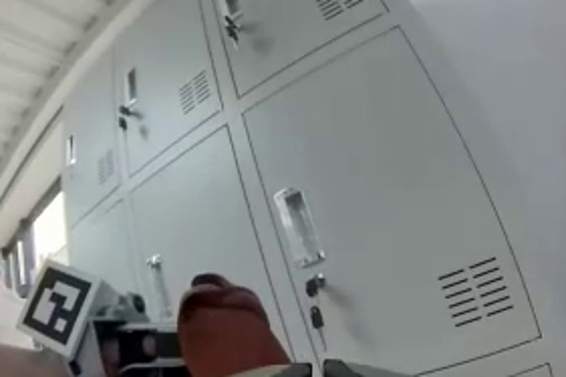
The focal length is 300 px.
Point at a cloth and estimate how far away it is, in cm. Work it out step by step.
Pixel: (226, 327)
Opposite edges: (177, 333), (264, 314)
Size in pixels = √((264 − 177)² + (333 − 314)²) = 89 px
Actual size ≈ 6.5 cm
Distance = focal length × actual size ÷ size in pixels = 300 × 6.5 ÷ 89 = 21.9 cm
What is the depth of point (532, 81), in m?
0.622
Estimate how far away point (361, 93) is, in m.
0.377
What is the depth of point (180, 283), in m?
0.466
